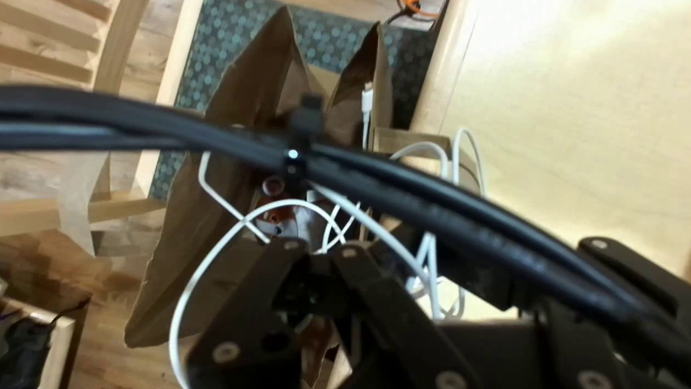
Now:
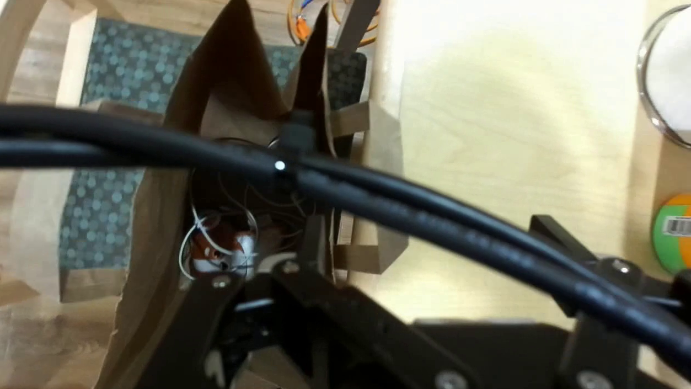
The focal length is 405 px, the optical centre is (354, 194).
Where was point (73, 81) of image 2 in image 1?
[183, 37]
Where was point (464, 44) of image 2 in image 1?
[528, 70]
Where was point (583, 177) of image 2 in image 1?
[636, 233]
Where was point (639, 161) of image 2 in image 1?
out of view
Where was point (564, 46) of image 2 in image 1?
[653, 83]
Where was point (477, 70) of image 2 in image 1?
[537, 100]
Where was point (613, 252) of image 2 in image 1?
hidden
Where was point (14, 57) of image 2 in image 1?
[137, 15]
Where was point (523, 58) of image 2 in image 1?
[596, 92]
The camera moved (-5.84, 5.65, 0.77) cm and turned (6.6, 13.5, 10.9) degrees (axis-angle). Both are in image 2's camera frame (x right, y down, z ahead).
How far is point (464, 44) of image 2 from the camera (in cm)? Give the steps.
Same point in image 1: (528, 70)
Lens distortion: small
Corrected for the turn = (528, 70) rotated by (-6.6, -13.5, -10.9) degrees = (401, 106)
Shift in x = 401 − 464 = -63 px
Pixels from centre = 401 − 354 = 47 px
Depth = (focal length × move right − pixels from centre × move ahead) ÷ shift = (405 × (-5.84) − 47 × 0.77) ÷ (-63) = (-2365.2 − 36.19) ÷ (-63) = -2401.39 ÷ (-63) = 38.1 cm
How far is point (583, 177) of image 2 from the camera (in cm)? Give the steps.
Same point in image 1: (636, 233)
Lens distortion: small
Corrected for the turn = (636, 233) rotated by (-6.6, -13.5, -10.9) degrees = (521, 233)
Shift in x = 521 − 583 = -62 px
Pixels from centre = 521 − 354 = 167 px
Depth = (focal length × move right − pixels from centre × move ahead) ÷ shift = (405 × (-5.84) − 167 × 0.77) ÷ (-62) = (-2365.2 − 128.59) ÷ (-62) = -2493.79 ÷ (-62) = 40.2 cm
